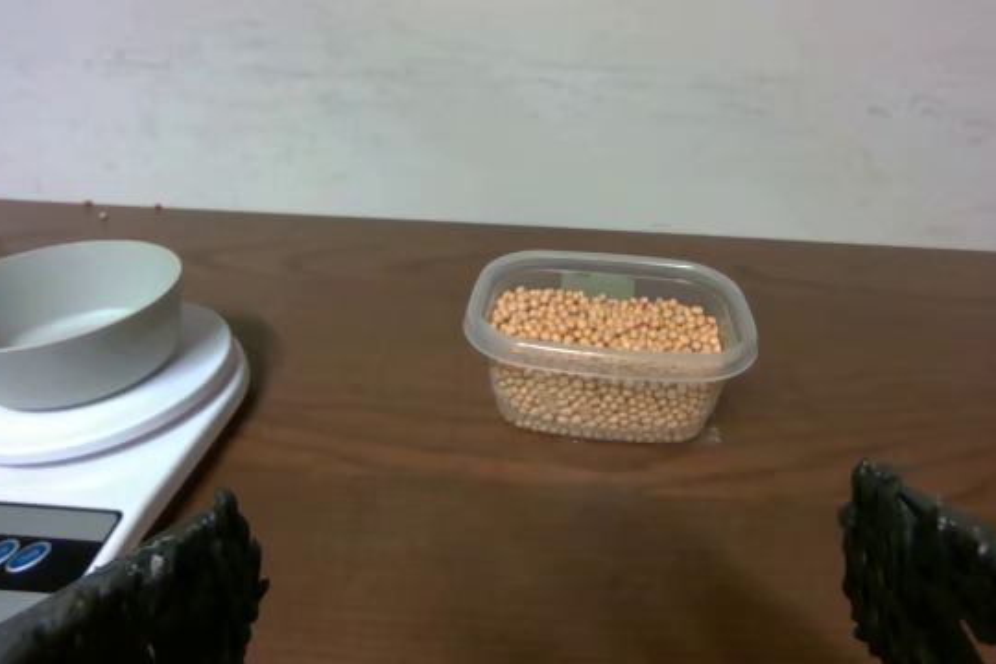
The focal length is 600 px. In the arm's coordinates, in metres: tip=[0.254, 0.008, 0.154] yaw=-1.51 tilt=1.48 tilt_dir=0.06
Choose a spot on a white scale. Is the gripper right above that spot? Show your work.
White scale: pixel (65, 476)
Spot straight below the gripper: below the image
Gap right in the image ≈ -0.219 m
Gap up in the image ≈ 0.143 m
Image right, in the arm's axes = (cos(yaw), sin(yaw)) = (cos(-1.51), sin(-1.51)) = (0.061, -0.998)
Image up, in the arm's axes = (-sin(yaw), cos(yaw)) = (0.998, 0.061)
Move = gap right × image right + gap up × image up = -0.219 × (0.061, -0.998) + 0.143 × (0.998, 0.061) = (0.129, 0.227) m
Goal = tip + move = (0.254, 0.008) + (0.129, 0.227) = (0.383, 0.235) m
Distance to move = √(0.129² + 0.227²) = 0.261 m
Lined up (within 0.02 m)? 0.261 ≥ 0.02, so no
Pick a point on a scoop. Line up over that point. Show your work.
Scoop: pixel (65, 312)
Spot straight below the gripper: below the image
Gap right in the image ≈ -0.278 m
Gap up in the image ≈ 0.245 m
Image right, in the arm's axes = (cos(yaw), sin(yaw)) = (cos(-1.51), sin(-1.51)) = (0.061, -0.998)
Image up, in the arm's axes = (-sin(yaw), cos(yaw)) = (0.998, 0.061)
Move = gap right × image right + gap up × image up = -0.278 × (0.061, -0.998) + 0.245 × (0.998, 0.061) = (0.228, 0.292) m
Goal = tip + move = (0.254, 0.008) + (0.228, 0.292) = (0.482, 0.300) m
Distance to move = √(0.228² + 0.292²) = 0.370 m
Lined up already (within 0.02 m)? 0.370 ≥ 0.02, so no
